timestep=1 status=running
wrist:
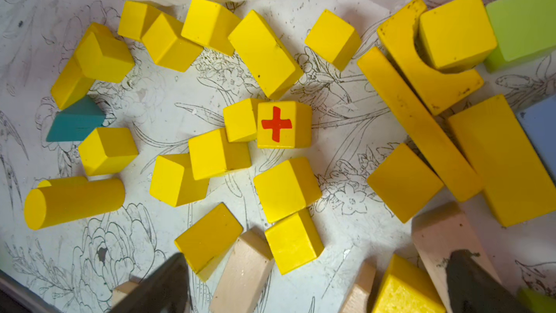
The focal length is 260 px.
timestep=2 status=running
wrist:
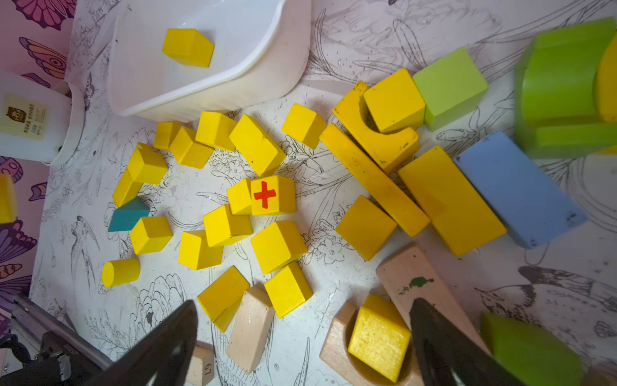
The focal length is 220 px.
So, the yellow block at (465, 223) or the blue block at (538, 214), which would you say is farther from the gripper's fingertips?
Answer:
the blue block
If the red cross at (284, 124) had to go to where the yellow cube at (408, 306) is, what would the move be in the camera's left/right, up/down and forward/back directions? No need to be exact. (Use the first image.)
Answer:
right by 7 cm / down by 9 cm / back by 3 cm
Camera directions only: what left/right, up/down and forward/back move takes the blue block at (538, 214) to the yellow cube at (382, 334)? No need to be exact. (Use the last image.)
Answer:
left by 8 cm / down by 7 cm / forward by 1 cm
